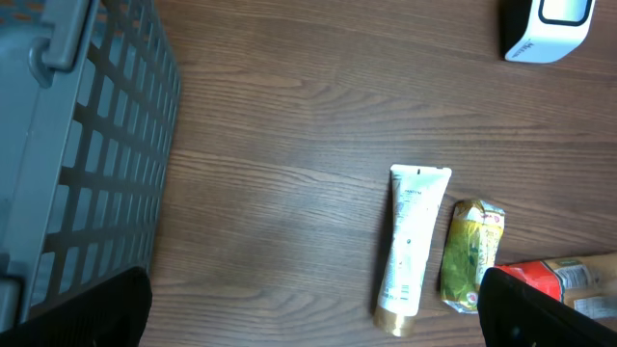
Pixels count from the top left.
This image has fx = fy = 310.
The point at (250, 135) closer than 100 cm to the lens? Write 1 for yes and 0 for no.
1

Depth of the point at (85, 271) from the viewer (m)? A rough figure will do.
0.20 m or so.

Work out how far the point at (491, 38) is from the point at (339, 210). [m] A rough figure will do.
It's about 0.35 m.

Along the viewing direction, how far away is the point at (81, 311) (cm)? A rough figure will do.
Around 7 cm.

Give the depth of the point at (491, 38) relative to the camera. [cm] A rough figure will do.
47 cm, roughly.

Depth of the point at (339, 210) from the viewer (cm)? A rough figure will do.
42 cm, roughly.

